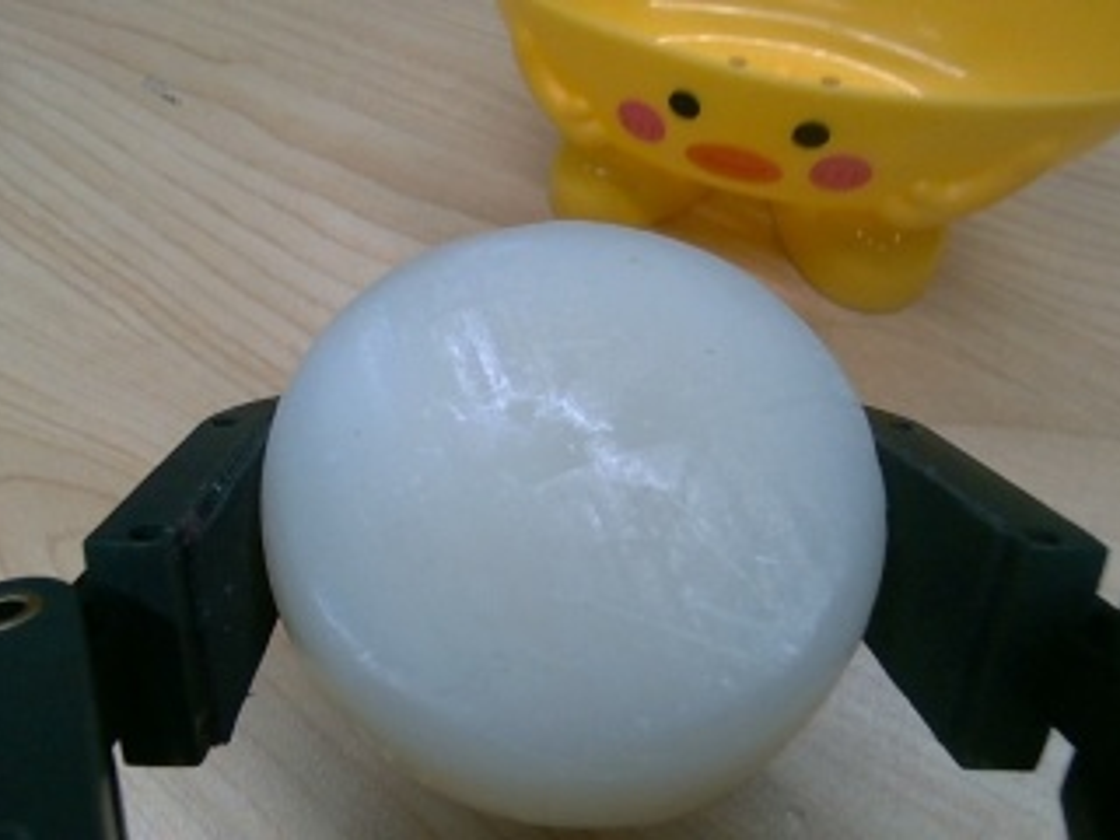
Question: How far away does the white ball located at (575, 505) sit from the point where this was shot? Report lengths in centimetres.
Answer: The depth is 7.0 cm.

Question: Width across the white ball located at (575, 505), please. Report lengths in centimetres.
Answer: roughly 6.0 cm

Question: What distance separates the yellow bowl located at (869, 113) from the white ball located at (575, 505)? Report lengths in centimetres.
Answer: roughly 8.9 cm

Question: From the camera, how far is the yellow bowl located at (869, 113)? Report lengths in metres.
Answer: 0.118 m or so.

